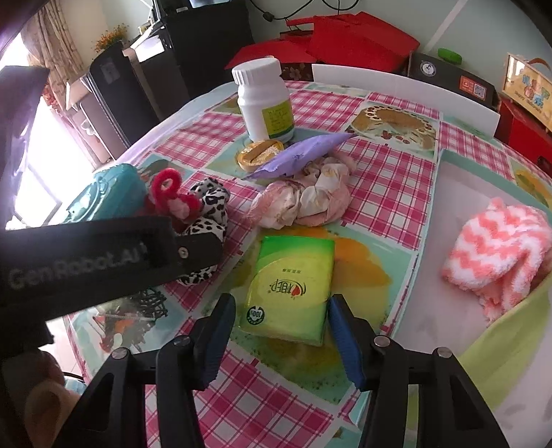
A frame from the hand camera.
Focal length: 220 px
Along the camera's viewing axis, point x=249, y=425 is 91 mm out.
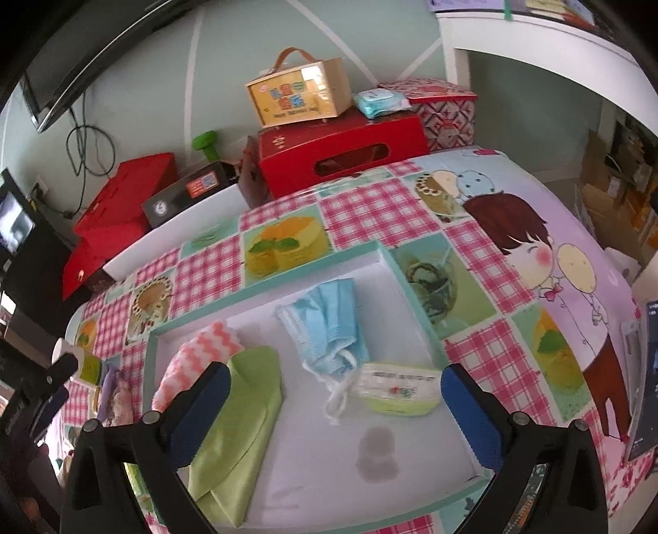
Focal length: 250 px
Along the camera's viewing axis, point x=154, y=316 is 309 mm out.
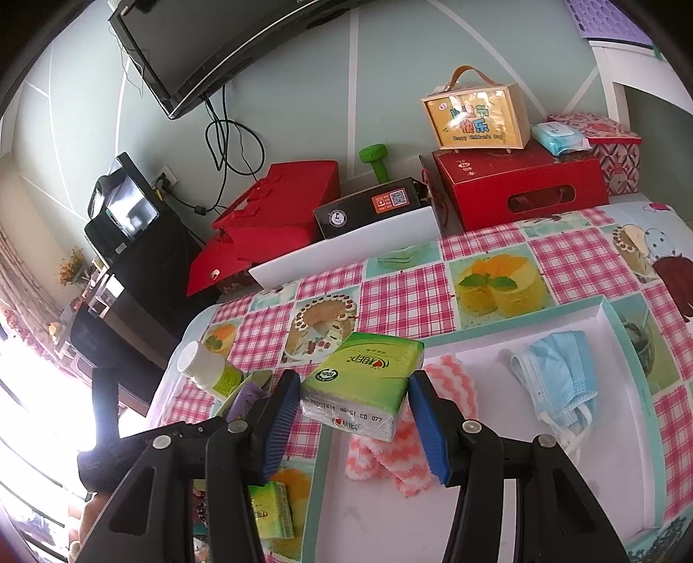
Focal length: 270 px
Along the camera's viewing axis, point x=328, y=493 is 201 mm out.
